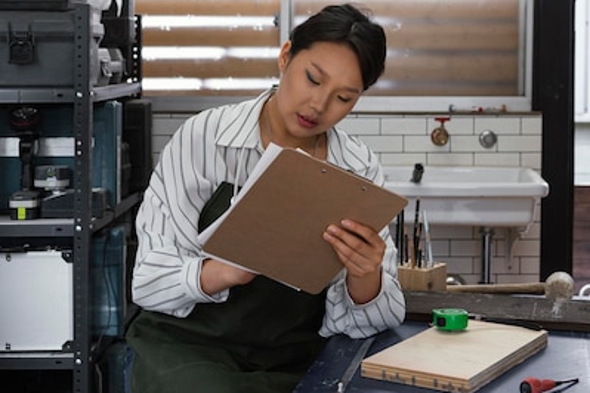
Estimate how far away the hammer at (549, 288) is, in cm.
376.0
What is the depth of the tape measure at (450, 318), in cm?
296.1
